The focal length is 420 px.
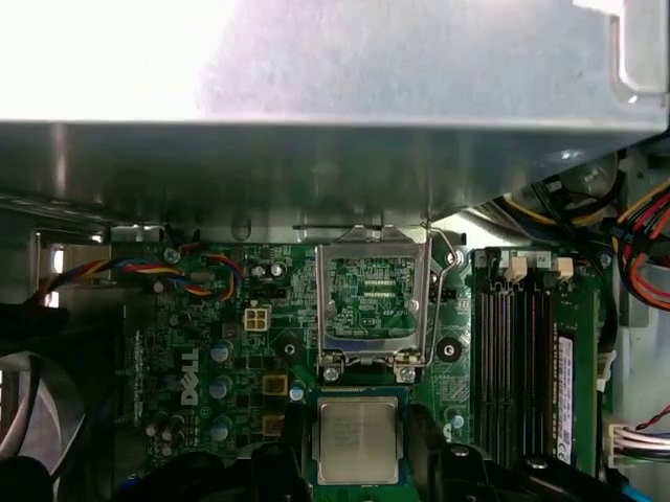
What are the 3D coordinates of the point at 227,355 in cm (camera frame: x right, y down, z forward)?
(-4.9, 4.5, 18.6)

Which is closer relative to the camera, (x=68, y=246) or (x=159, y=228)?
(x=68, y=246)

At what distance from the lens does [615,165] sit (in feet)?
0.623

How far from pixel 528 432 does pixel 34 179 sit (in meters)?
0.212

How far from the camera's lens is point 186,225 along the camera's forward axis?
198mm

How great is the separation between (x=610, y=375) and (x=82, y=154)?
233 millimetres

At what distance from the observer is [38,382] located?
0.391ft

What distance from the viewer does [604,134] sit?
0.058 m

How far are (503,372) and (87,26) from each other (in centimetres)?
19.8

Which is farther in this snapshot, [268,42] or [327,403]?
[327,403]

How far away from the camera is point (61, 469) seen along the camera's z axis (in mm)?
134

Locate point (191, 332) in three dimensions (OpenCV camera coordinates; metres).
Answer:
(-0.068, 0.036, 0.194)

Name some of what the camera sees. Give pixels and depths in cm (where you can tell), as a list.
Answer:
- grey metal cage (314, 157): 7.2 cm
- black fan (31, 417)
- cpu (357, 439): 15.1 cm

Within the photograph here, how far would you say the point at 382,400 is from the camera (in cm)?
15.3

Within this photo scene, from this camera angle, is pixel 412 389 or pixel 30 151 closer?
pixel 30 151

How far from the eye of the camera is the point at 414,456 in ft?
0.435

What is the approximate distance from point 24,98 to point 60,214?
113mm

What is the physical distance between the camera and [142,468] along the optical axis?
7.54 inches
